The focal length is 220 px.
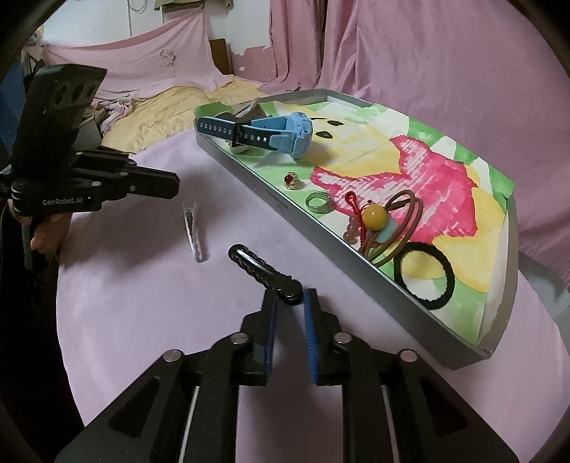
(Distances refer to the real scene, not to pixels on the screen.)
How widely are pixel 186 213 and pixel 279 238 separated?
0.083 metres

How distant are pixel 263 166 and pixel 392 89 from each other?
82.0 centimetres

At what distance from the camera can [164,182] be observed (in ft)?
0.493

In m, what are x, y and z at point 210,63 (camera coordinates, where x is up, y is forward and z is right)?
(1.864, 1.650, -0.804)

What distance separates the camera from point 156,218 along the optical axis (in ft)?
0.554

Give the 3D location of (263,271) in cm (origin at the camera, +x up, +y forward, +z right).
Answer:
(-1.9, 13.3, -1.4)

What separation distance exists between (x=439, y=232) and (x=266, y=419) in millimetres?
190

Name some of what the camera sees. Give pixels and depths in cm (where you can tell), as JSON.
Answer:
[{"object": "tray", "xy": [356, 270], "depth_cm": 11.9}, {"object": "black hair tie", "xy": [423, 274]}, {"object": "black hair clip", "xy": [263, 272], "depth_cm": 13.2}, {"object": "white hair clip", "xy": [192, 232], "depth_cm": 15.7}]

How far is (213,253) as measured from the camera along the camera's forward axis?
0.148 meters

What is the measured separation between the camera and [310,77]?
3.766 ft

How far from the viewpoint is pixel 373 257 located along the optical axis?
14.1 cm

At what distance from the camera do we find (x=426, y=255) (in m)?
0.143

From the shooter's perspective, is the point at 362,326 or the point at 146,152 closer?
the point at 362,326

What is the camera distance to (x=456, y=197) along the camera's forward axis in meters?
0.187

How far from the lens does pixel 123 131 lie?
3.359ft

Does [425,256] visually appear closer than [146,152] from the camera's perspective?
Yes

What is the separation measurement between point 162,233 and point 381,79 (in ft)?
3.101

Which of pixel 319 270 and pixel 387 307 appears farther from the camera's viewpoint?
pixel 319 270
